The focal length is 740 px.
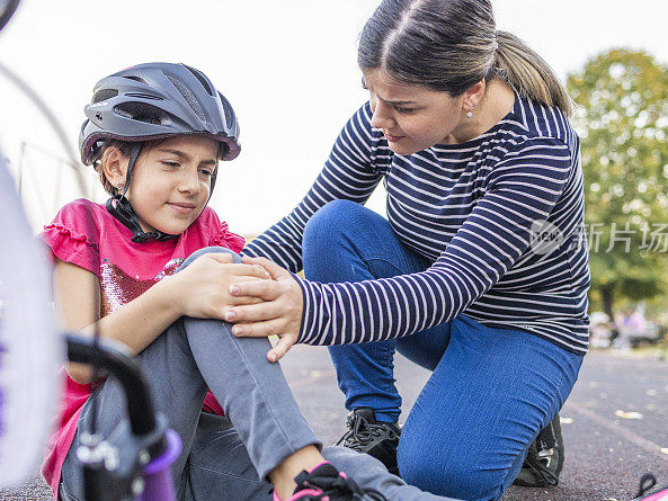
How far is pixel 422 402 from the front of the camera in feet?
7.13

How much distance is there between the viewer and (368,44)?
2072mm

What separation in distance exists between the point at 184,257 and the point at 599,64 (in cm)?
2667

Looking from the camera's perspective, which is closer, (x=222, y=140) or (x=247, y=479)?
(x=247, y=479)

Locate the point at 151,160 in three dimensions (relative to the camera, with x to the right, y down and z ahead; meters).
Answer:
(-0.52, -0.26, 2.09)

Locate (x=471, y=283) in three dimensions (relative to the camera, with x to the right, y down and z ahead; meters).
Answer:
(0.35, 0.08, 1.91)

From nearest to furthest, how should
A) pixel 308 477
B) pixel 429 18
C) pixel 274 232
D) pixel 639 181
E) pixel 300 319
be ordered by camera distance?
pixel 308 477
pixel 300 319
pixel 429 18
pixel 274 232
pixel 639 181

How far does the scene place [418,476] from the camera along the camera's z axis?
2.03 meters

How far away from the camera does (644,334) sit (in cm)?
2197

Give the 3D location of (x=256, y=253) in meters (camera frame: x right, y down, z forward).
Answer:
(-0.24, 0.01, 2.30)

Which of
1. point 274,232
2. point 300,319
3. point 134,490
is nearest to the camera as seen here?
point 134,490

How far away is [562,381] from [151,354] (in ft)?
4.16

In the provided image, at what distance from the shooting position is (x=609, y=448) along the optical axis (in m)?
3.47

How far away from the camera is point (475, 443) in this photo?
6.63 feet

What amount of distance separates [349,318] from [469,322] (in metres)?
0.80

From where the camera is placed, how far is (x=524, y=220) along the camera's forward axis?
203 centimetres

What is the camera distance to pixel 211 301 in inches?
58.6

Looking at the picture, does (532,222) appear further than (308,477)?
Yes

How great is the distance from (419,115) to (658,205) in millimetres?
23834

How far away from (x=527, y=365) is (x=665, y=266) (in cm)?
2479

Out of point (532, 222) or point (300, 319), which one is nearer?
point (300, 319)

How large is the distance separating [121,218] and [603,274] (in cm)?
2359

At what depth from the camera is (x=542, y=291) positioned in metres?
2.32
